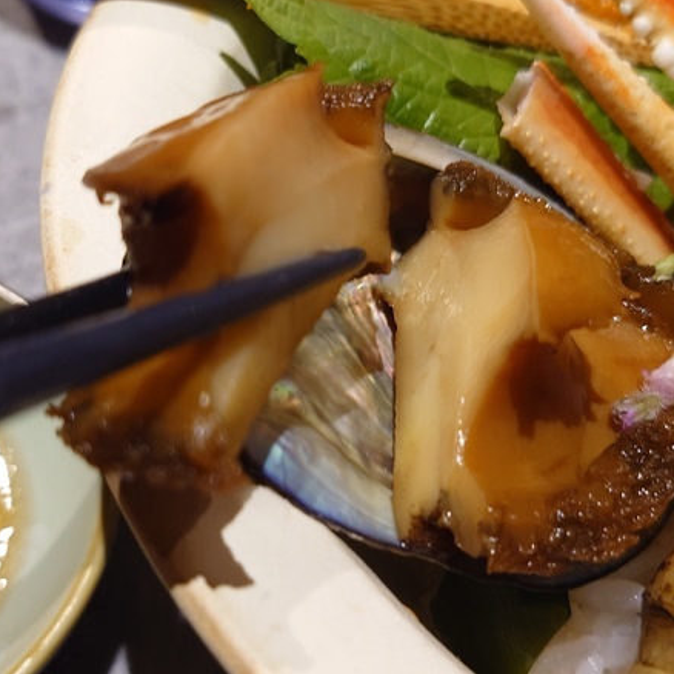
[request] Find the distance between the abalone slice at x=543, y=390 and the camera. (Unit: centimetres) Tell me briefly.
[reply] Looking through the camera, the abalone slice at x=543, y=390 is about 15.3 centimetres away.
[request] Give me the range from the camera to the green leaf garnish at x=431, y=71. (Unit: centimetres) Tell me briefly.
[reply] The distance from the camera to the green leaf garnish at x=431, y=71 is 19.4 centimetres.
